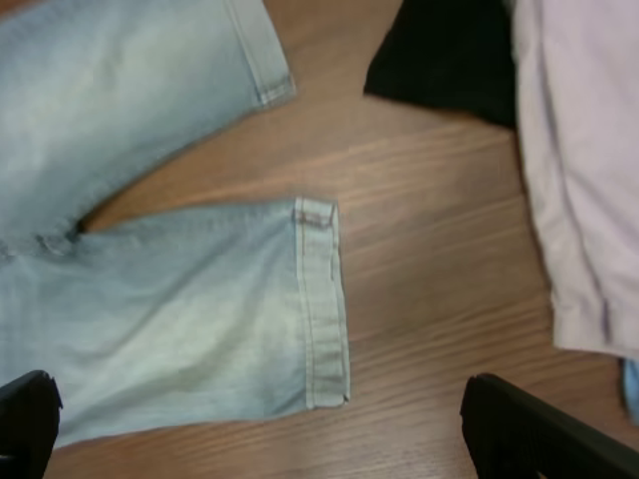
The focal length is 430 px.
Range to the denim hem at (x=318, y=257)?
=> Roughly 0.390 m.
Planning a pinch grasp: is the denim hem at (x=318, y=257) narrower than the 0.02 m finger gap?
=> no
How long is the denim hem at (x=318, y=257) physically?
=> Estimated 0.184 m.
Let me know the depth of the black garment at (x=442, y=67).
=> Its depth is about 0.359 m.
